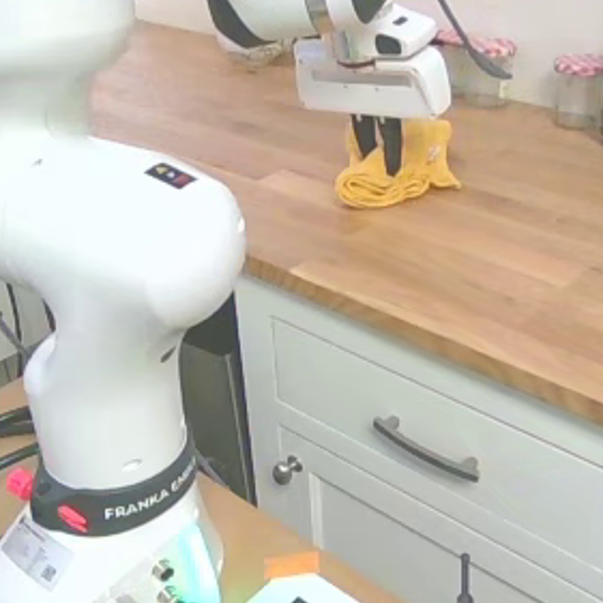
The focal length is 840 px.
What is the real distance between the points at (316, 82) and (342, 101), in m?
0.04
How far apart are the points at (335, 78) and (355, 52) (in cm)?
7.4
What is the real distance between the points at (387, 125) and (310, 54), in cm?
12.4
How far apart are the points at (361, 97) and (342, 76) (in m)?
0.03
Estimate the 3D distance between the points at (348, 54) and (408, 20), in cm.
7.6
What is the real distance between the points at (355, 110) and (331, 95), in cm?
3.5
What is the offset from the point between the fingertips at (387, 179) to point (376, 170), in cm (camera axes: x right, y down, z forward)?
-1.4, -0.8, -1.5
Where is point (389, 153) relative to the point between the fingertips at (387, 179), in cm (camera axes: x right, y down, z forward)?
0.1, -2.5, -4.1
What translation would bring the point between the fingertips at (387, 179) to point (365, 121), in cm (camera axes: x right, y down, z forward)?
-2.8, -6.2, -5.2
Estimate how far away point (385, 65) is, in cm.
93.0
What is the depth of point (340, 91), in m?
1.00
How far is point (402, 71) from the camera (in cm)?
93.4
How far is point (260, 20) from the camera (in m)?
0.83
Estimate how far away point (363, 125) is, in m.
1.02
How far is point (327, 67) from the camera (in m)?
0.99
